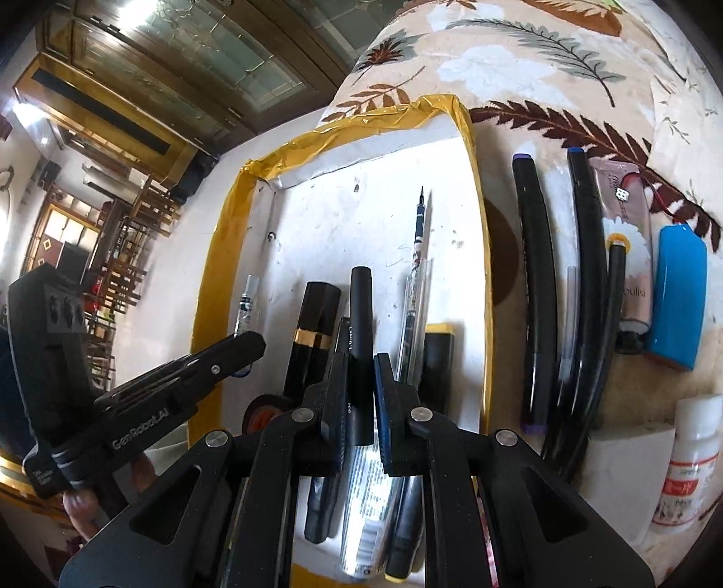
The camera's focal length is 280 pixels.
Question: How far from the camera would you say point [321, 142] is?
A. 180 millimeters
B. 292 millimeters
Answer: A

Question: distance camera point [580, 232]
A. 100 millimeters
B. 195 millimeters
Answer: A

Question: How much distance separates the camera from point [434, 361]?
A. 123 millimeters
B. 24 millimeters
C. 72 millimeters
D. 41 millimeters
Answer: A

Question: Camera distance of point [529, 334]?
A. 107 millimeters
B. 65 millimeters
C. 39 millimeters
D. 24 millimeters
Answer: A

